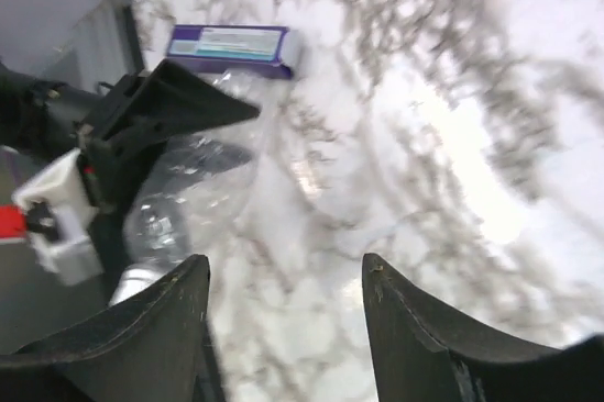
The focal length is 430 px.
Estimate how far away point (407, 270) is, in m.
0.431
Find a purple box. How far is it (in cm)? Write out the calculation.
Position in the image: (207, 49)
Endpoints: (233, 67), (235, 25)
Size in pixels = sqrt((235 - 233)**2 + (67 - 25)**2) = 42 px
Physical size ~ 5.4 cm
Depth = focal length * physical size / size in pixels = 430 * 5.4 / 42 = 55.3 cm
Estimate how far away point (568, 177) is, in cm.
38.4
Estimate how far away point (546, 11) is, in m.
0.416
